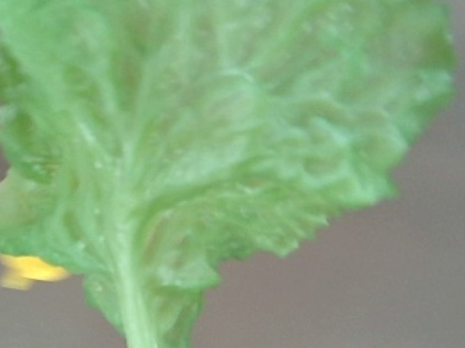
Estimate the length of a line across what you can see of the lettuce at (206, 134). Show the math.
True span ≈ 10.7 cm
Endpoints: (11, 162), (445, 101)
Apparent span = √((445 - 11)² + (162 - 101)²) = 438 px
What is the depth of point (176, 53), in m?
0.112
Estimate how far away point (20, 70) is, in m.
0.112
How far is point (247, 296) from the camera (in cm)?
47.7
